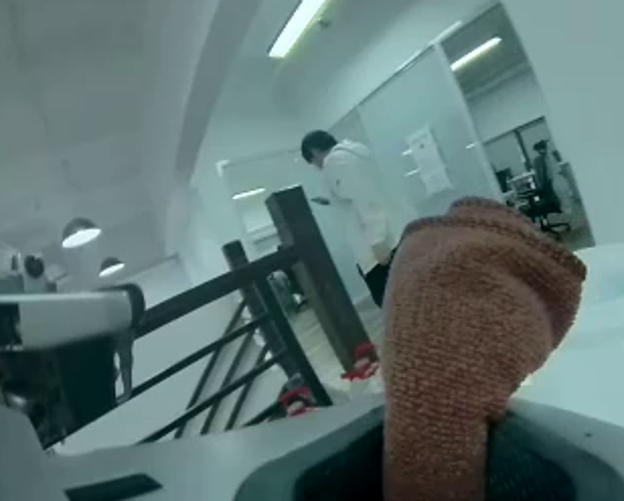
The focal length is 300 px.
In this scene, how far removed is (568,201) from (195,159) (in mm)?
4006

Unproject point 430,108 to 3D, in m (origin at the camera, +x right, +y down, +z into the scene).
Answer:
(1.040, -1.370, 2.587)

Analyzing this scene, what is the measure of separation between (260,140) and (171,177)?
1.517 metres

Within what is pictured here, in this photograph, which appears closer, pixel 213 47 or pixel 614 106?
pixel 614 106

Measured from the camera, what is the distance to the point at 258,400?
265.4 centimetres

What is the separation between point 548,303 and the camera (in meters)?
0.067

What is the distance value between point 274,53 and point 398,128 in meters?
1.463

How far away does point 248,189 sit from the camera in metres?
4.056

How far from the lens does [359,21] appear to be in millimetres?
2923

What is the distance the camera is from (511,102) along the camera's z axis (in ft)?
14.603

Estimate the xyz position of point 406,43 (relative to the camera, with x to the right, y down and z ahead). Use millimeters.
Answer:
(763, -2022, 2540)

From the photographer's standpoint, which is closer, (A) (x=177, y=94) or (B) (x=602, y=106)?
(B) (x=602, y=106)

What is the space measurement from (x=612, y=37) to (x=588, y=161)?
20.8 cm

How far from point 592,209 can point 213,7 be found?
167.9 cm

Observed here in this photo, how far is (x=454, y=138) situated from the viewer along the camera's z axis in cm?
248.0

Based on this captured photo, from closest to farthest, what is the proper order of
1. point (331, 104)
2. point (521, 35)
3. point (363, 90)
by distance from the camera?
point (521, 35), point (363, 90), point (331, 104)

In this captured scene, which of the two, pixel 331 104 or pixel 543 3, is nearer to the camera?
pixel 543 3

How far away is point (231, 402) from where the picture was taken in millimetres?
2613

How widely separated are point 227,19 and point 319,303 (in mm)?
1423

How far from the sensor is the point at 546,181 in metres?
2.683

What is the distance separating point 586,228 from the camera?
7.911ft

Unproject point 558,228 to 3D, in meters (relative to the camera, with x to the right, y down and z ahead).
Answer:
(2.802, -0.256, 2.753)

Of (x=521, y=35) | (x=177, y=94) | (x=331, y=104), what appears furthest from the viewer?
(x=331, y=104)
